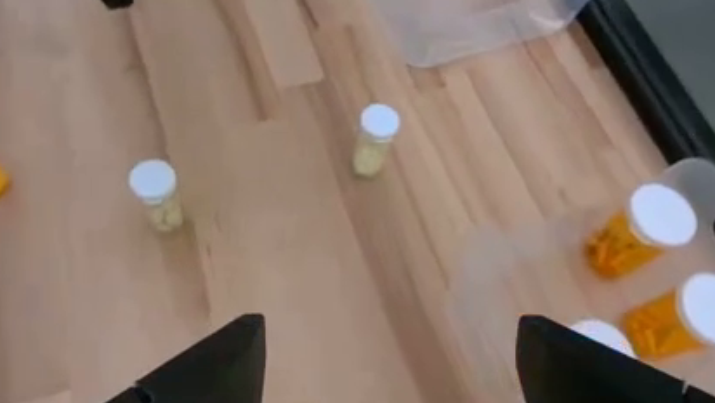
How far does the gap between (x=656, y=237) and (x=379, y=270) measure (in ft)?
0.592

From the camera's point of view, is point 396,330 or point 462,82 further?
point 462,82

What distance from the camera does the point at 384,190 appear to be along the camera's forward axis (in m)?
0.427

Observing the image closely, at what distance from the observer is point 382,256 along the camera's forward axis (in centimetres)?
40.1

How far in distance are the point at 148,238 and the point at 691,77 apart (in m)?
1.898

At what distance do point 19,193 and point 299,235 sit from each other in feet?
0.639

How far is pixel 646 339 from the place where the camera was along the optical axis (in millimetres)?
383

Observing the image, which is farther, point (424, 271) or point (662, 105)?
point (662, 105)

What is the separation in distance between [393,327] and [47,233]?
0.241 meters

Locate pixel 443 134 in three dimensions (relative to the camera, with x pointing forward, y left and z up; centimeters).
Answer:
(45.9, -6.9, 5.3)

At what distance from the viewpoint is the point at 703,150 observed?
46.6 centimetres

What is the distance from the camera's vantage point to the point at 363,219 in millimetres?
413

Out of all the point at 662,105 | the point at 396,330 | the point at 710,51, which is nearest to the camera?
the point at 396,330

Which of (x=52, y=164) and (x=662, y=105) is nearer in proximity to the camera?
(x=52, y=164)

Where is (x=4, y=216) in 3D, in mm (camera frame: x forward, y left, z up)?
(374, 239, -10)

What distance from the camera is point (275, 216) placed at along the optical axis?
1.322ft

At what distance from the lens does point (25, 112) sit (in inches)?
16.30

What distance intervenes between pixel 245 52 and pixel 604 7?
327 millimetres

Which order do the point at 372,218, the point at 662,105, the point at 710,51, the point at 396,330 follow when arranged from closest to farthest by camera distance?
the point at 396,330 → the point at 372,218 → the point at 662,105 → the point at 710,51

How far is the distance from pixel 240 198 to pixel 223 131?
5.9 centimetres

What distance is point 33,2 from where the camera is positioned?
0.463m

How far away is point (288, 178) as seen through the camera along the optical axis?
41.9cm

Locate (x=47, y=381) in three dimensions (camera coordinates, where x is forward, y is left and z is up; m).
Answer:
(0.330, 0.189, -0.109)
